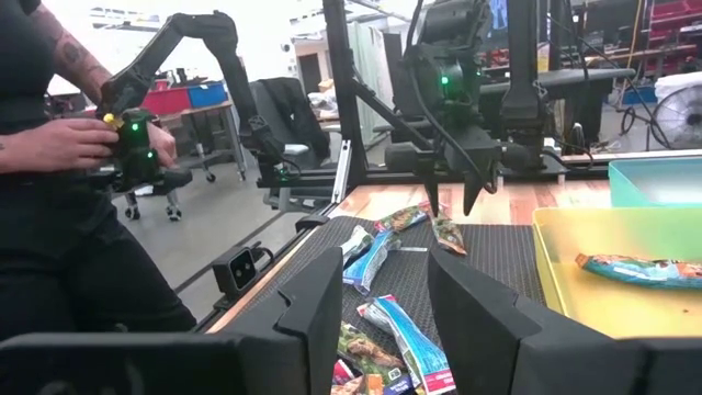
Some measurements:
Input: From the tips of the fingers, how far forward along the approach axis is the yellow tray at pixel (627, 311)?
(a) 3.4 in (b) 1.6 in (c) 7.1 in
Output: (c) 7.1 in
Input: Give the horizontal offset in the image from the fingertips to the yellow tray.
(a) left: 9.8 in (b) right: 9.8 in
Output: (b) right: 9.8 in
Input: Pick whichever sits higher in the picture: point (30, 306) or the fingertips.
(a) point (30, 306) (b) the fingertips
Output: (b) the fingertips
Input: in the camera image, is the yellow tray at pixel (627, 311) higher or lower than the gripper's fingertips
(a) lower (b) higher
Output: (a) lower
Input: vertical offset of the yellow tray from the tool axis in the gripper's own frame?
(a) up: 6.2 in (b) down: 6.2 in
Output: (b) down: 6.2 in
